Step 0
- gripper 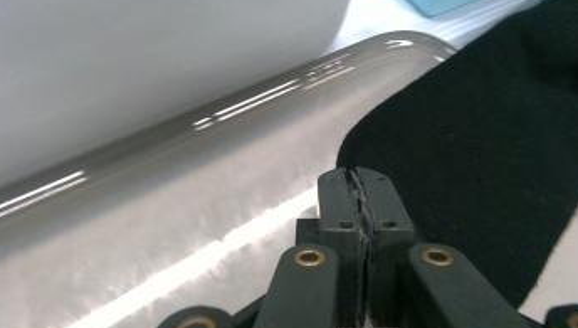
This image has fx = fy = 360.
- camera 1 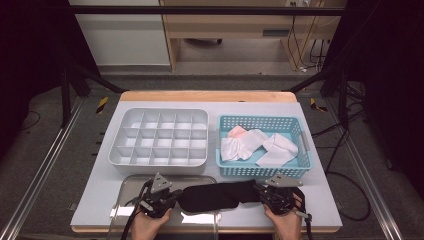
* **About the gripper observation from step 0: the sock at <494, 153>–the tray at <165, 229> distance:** 13.7 centimeters
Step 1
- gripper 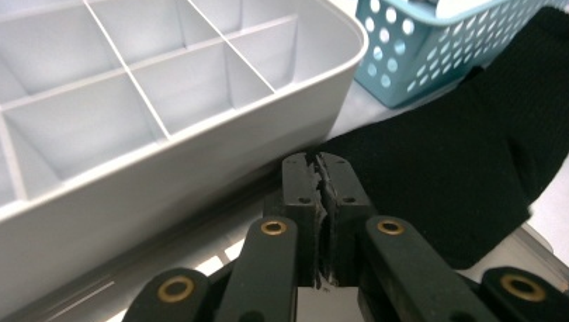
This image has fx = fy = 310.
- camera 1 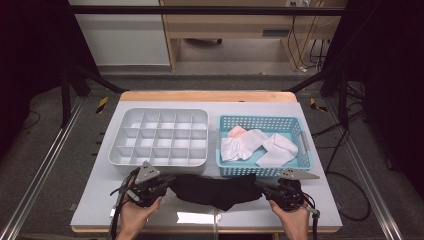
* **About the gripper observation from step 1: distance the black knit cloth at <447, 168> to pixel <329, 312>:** 12.4 centimeters
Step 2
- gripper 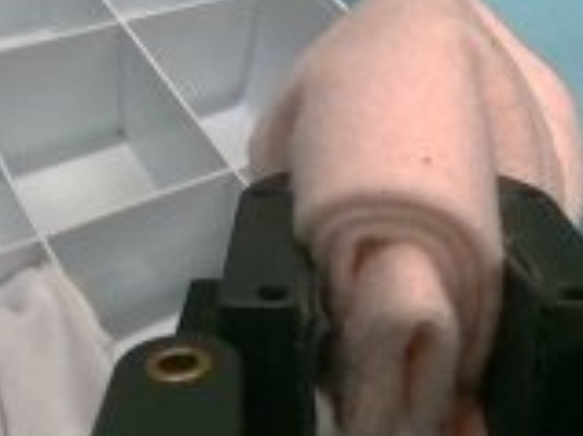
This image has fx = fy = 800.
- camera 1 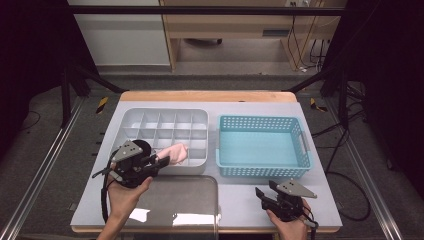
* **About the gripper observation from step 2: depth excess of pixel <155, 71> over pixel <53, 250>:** 4.7 centimeters
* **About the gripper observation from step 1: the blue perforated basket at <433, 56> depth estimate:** 21.4 centimeters
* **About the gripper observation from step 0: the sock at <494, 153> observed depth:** 15.3 centimeters
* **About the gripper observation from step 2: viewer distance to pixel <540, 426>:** 6.9 centimeters
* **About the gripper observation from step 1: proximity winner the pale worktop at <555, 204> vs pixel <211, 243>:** Pixel <211, 243>
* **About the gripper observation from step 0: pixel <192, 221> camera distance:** 12.9 centimeters
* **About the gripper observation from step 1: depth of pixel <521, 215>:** 19.3 centimeters
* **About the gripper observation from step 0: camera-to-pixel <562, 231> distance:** 13.8 centimeters
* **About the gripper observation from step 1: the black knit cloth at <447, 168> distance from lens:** 20.6 centimeters
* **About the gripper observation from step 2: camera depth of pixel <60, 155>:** 30.5 centimeters
